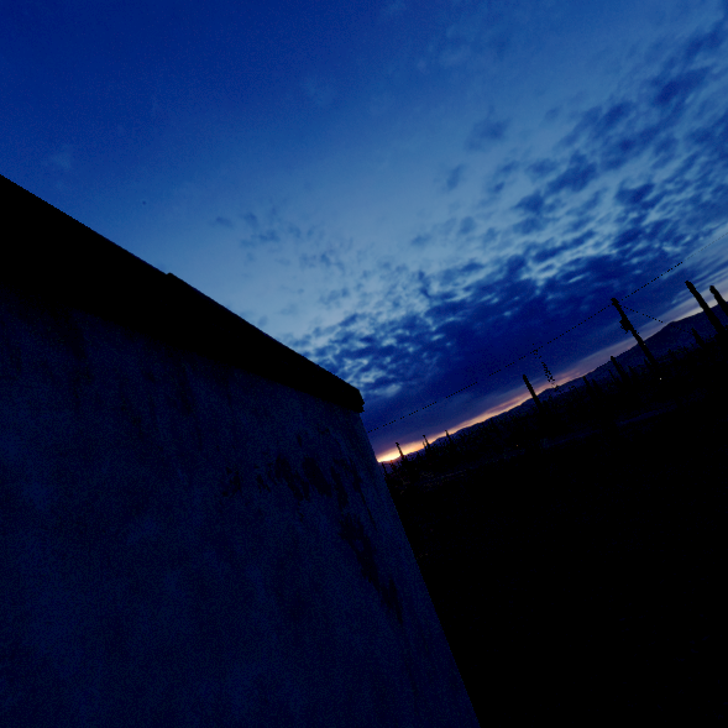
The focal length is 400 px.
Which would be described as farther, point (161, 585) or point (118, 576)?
point (161, 585)

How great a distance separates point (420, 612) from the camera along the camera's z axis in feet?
10.9

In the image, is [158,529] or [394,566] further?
[394,566]

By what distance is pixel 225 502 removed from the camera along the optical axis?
1440 millimetres

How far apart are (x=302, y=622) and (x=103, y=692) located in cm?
92

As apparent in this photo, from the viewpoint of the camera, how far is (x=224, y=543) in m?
1.34

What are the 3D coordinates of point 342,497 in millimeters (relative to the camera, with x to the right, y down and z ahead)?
(-151, 930, 2702)

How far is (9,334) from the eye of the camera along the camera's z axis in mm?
931

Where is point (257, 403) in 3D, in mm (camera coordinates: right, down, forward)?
(-565, 215, 2065)

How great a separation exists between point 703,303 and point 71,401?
122 ft

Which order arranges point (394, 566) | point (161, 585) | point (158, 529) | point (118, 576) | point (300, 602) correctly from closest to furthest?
point (118, 576) < point (161, 585) < point (158, 529) < point (300, 602) < point (394, 566)

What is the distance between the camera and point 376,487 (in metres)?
3.72

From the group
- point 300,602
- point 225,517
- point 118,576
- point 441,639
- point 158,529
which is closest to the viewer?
point 118,576

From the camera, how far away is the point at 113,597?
2.91 ft

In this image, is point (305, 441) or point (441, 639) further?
point (441, 639)

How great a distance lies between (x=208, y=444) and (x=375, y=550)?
6.12ft

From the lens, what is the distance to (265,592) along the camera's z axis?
143 cm

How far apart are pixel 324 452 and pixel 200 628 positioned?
1.67 meters

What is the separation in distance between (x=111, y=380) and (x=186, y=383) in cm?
36

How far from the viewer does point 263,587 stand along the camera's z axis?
4.71 ft

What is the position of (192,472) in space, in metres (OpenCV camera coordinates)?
(-0.59, 0.38, 1.34)

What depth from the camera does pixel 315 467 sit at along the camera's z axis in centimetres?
246

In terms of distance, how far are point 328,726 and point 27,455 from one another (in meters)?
1.43
